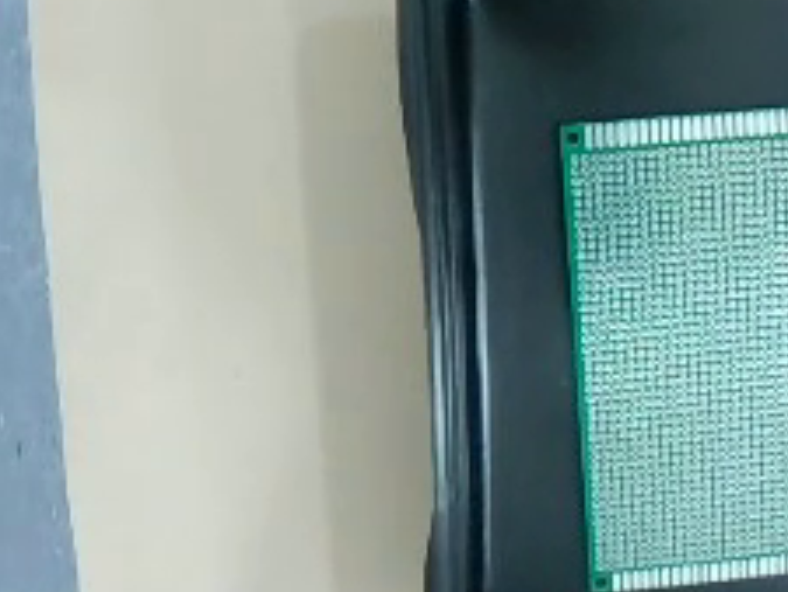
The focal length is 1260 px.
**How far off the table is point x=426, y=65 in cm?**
3.2

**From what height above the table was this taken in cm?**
28.9

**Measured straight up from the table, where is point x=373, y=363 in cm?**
0.0

